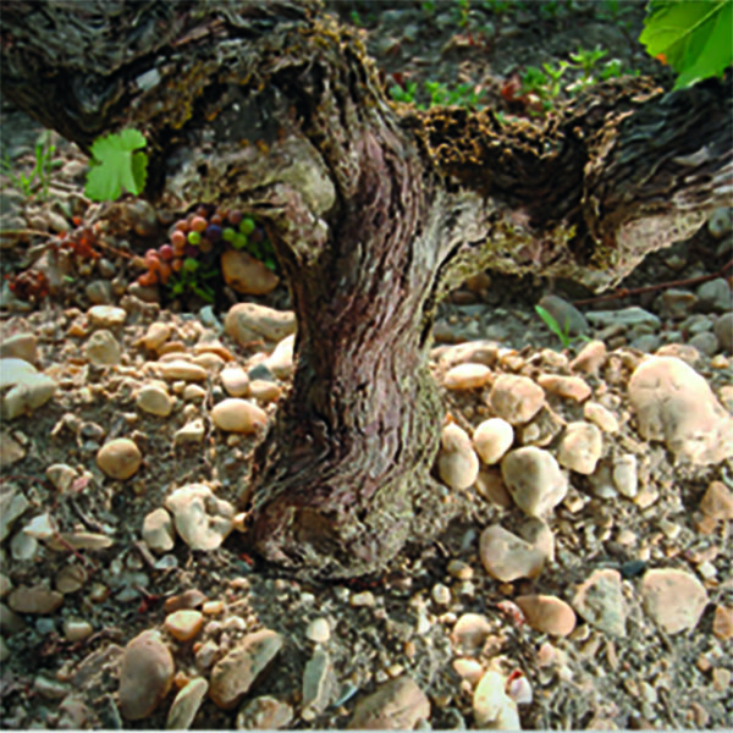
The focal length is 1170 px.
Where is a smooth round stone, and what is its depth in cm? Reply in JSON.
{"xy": [144, 674], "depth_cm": 110.5}
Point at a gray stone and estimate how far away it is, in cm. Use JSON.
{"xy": [681, 411], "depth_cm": 131.1}
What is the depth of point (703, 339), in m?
1.468
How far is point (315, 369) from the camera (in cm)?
112.6
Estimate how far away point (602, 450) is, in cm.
130.1
